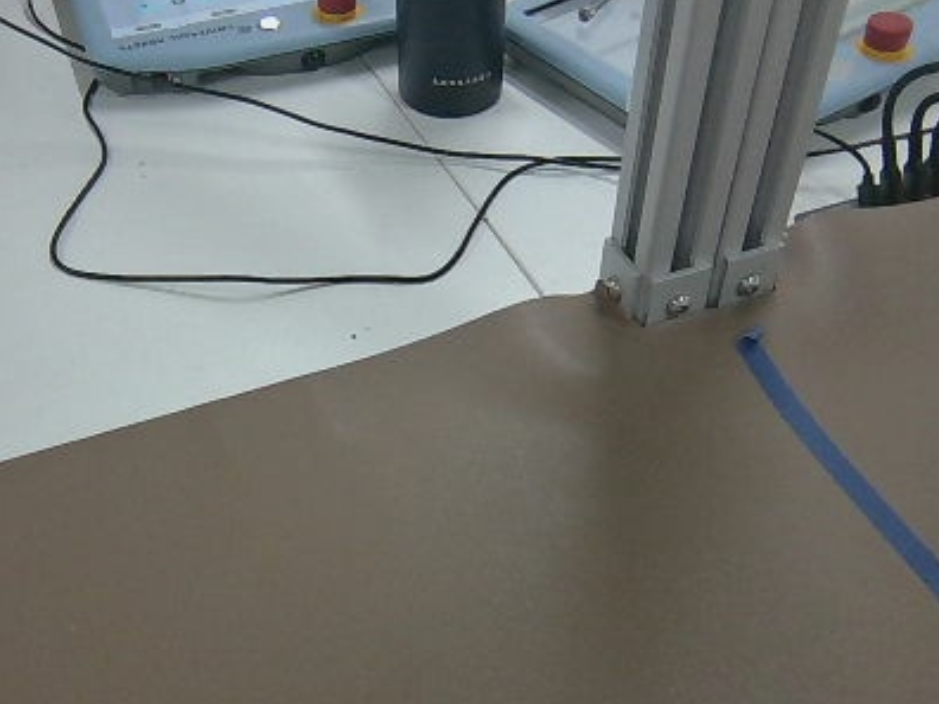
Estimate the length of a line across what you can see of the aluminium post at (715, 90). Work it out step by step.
Physical size: about 6.6 cm
Edges: (634, 78), (817, 107)
Size in pixels = sqrt((817 - 634)^2 + (107 - 78)^2) = 185 px
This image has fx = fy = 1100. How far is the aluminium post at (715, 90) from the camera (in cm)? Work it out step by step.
Depth = focal length * physical size / size in pixels = 1100 * 6.6 / 185 = 39.2 cm
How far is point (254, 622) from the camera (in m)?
0.35
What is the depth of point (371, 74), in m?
0.78
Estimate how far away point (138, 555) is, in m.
0.37
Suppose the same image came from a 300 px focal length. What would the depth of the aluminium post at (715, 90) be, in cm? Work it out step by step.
Depth = focal length * physical size / size in pixels = 300 * 6.6 / 185 = 10.7 cm
